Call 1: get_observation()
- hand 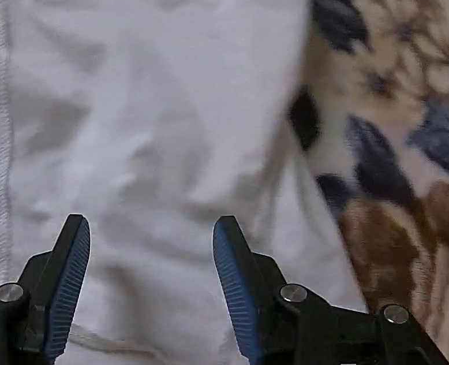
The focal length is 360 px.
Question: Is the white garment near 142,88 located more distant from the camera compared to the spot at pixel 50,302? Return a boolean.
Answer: True

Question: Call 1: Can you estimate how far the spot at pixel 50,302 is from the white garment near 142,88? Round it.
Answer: Best guess: 0.12 m.

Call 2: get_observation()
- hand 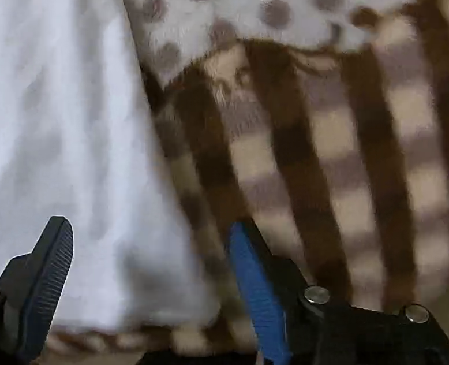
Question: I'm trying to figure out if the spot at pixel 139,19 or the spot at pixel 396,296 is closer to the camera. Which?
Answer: That would be the spot at pixel 139,19.

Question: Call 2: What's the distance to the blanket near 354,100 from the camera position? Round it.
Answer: 0.13 m from the camera.

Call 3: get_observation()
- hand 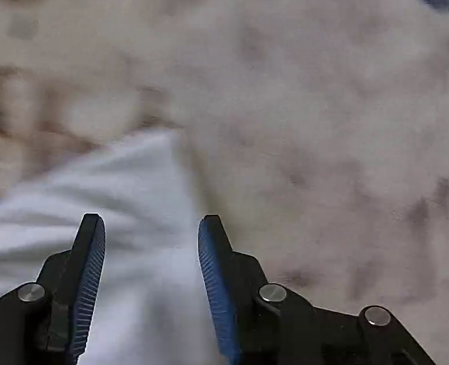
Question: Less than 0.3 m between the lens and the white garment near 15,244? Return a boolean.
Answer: True

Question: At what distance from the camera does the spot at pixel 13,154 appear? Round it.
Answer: Somewhere near 0.18 m.

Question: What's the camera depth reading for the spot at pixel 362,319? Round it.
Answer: 0.08 m from the camera.

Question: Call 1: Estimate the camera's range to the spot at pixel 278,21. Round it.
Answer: Somewhere near 0.16 m.

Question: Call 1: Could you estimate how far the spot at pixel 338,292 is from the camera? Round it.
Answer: I'd say 0.15 m.

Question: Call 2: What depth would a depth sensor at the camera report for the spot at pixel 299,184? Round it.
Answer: The depth is 0.15 m.

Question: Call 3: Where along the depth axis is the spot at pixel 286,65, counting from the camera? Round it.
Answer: That's 0.16 m.

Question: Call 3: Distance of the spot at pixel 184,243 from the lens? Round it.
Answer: It's roughly 0.16 m from the lens.

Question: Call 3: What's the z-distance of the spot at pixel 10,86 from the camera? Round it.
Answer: Looks like 0.18 m.

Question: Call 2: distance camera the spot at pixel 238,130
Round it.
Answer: I'd say 0.14 m.

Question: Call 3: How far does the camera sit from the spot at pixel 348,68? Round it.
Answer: The spot at pixel 348,68 sits about 0.15 m away.

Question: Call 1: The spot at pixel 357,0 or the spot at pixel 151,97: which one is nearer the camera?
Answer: The spot at pixel 151,97 is nearer the lens.

